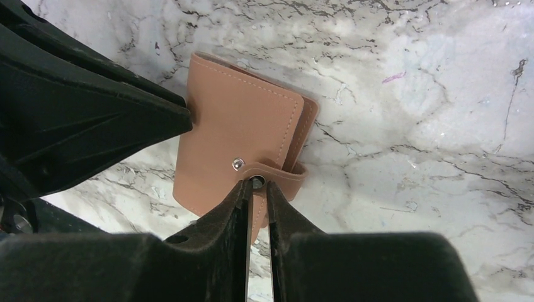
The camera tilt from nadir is 32°.
